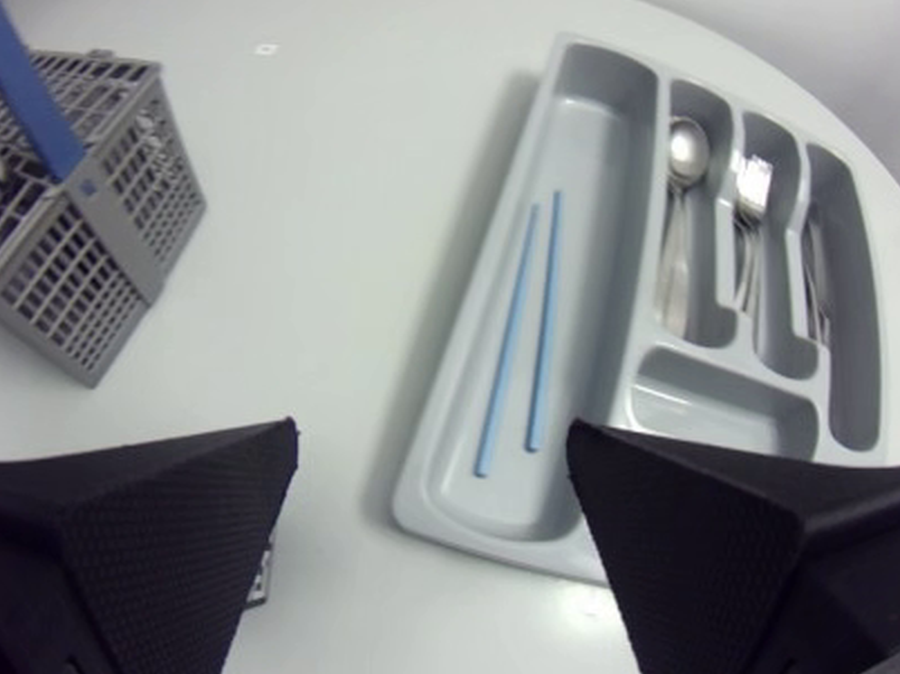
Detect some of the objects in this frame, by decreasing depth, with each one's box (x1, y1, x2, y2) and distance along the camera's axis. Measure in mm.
- silver spoon: [658, 116, 712, 336], 346 mm
- gray cutlery tray: [392, 36, 887, 582], 248 mm

